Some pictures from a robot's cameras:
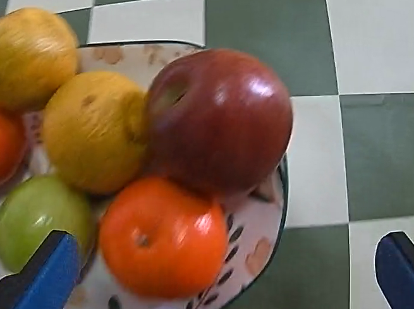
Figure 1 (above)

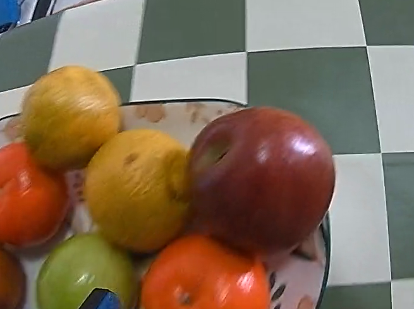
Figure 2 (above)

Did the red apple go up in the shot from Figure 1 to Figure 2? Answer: No
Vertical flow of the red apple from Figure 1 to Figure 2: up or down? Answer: Down
